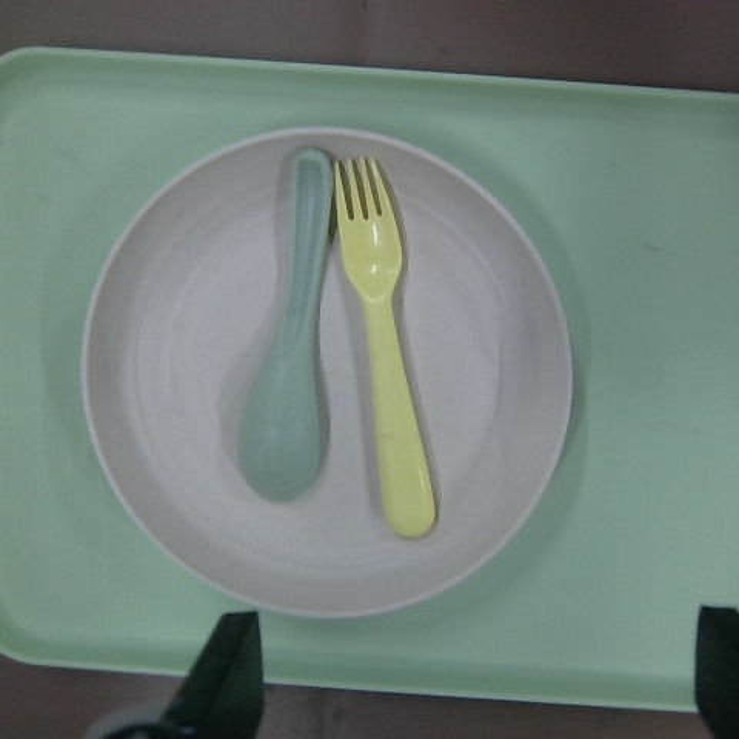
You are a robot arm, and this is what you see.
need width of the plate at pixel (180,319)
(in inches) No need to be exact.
It's about 8 inches across.
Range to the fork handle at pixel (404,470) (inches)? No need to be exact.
It's about 12 inches away.
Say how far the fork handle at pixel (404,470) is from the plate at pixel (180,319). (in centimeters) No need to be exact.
My estimate is 12 centimeters.
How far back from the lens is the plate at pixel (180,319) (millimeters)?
Around 311 millimeters.
